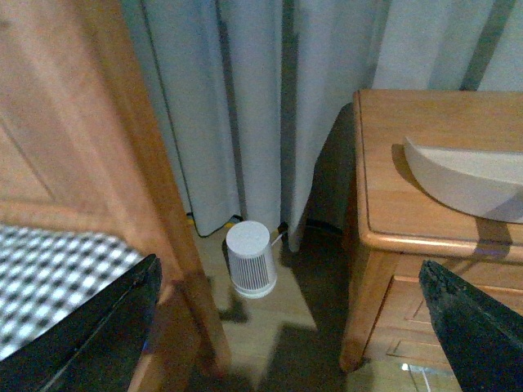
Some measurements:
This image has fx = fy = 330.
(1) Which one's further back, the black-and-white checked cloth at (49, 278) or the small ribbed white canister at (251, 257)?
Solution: Farther: the small ribbed white canister
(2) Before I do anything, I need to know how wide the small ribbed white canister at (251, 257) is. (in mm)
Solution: Best guess: 111 mm.
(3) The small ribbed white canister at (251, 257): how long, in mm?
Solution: My estimate is 216 mm.
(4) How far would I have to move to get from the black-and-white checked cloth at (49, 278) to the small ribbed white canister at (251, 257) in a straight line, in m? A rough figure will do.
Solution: It's about 0.47 m.
